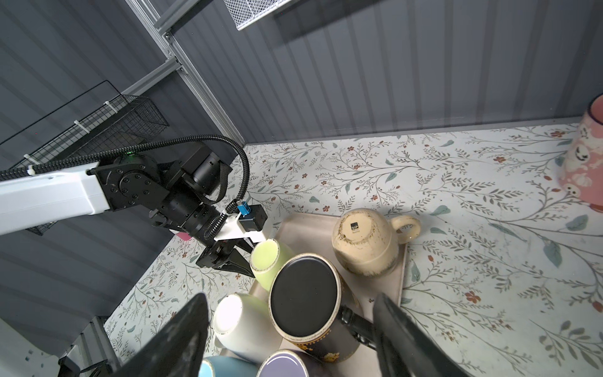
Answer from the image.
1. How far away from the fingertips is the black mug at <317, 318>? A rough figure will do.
17 cm in a straight line.
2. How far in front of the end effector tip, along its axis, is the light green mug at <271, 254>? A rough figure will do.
Roughly 20 cm.
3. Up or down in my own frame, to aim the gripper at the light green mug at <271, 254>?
To aim directly at the light green mug at <271, 254>, the end effector must shift, in its own frame, down.
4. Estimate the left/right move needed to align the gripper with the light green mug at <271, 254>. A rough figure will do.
4 cm left to line up with the light green mug at <271, 254>.
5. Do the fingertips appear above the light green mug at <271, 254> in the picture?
No.
